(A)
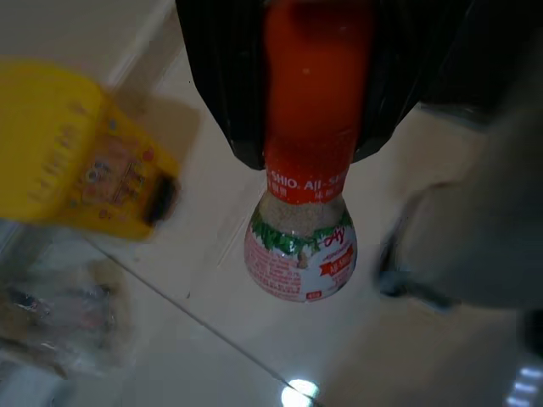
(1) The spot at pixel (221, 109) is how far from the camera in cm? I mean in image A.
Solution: Around 7.1cm.
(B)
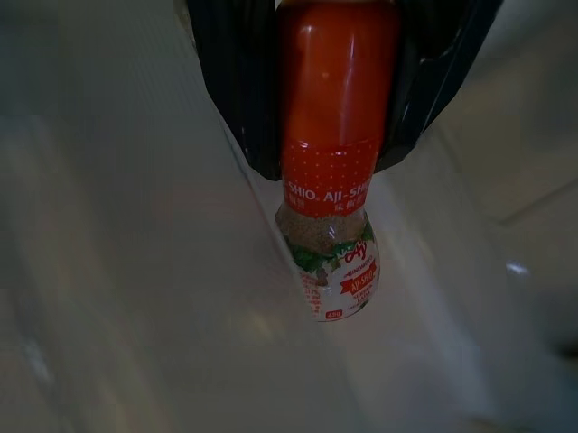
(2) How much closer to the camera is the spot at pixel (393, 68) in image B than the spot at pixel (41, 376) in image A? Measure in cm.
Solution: 49.4cm.
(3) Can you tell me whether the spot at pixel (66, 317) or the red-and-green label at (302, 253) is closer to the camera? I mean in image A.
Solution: The red-and-green label at (302, 253).
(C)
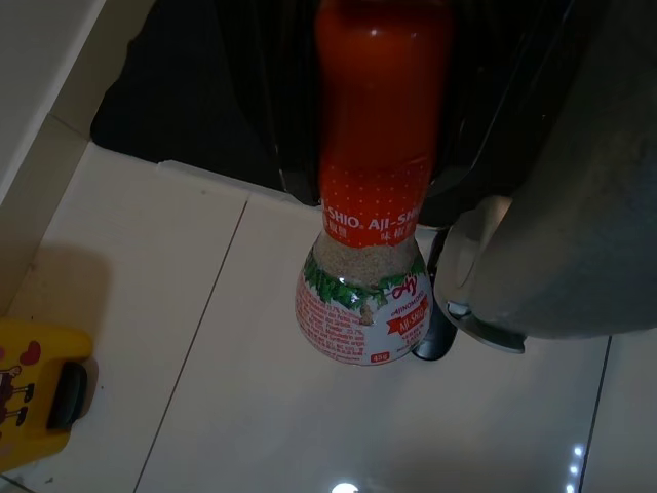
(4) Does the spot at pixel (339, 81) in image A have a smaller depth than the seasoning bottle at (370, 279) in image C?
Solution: Yes.
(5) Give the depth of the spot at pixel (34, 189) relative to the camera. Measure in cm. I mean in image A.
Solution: Around 38.0cm.
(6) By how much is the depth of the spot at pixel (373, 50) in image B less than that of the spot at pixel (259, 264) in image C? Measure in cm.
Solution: 54.1cm.
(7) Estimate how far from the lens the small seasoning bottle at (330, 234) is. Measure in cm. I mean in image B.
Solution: Around 9.2cm.
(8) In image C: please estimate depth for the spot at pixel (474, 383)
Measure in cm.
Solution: Around 54.5cm.
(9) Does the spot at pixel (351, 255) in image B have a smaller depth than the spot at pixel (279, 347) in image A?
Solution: Yes.
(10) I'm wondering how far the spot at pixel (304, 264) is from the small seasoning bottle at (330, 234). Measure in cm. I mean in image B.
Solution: Around 1.5cm.
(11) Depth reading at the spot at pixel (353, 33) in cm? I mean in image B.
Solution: Around 6.2cm.
